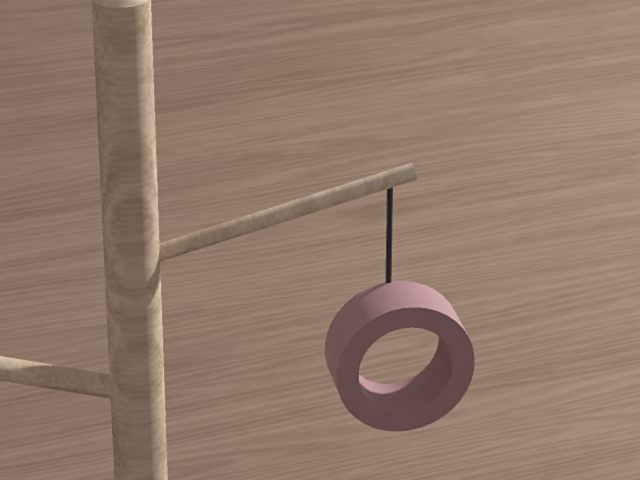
Input: So how far away from us is point column 146, row 424 in this picture in meters? A rough figure will do. Use a full sentence.
Output: Judging by eye, point column 146, row 424 is 0.76 meters from the camera.
Input: I'd like the distance from the camera to point column 70, row 312. Report lengths in meters. A rough figure will do. Use a full sentence.
Output: Point column 70, row 312 has a depth from the camera of 1.28 meters.
Input: distance from camera to point column 143, row 346 in meters? A rough figure will do. Use a full sentence.
Output: The image puts point column 143, row 346 at a depth of 0.74 meters.
Input: Is point column 432, row 402 nearer the camera than point column 488, row 51 is? (Y/N)
Output: Y
Input: What is the true 3D distance from point column 146, row 424 to point column 117, row 425 in meters? A rough figure will do. Use a full sentence.
Output: A straight line from point column 146, row 424 to point column 117, row 425 would be 0.01 meters long.
